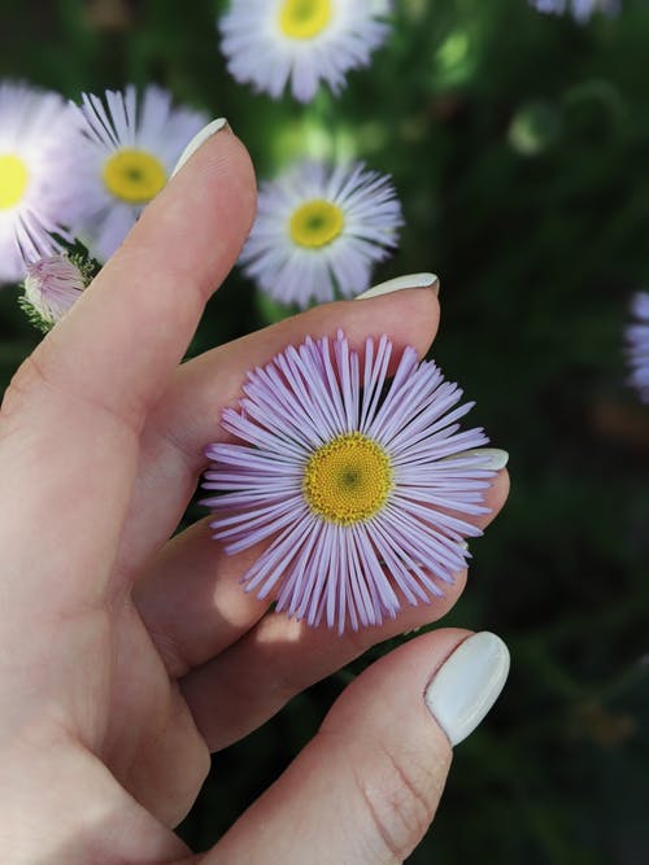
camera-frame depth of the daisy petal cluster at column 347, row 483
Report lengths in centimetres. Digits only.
21.2
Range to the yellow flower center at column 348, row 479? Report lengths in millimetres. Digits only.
212
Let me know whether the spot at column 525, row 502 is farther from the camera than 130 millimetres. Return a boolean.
true
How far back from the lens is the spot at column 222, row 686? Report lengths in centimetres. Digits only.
21.8
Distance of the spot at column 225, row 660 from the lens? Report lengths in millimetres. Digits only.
218
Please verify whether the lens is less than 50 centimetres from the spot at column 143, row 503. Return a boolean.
true
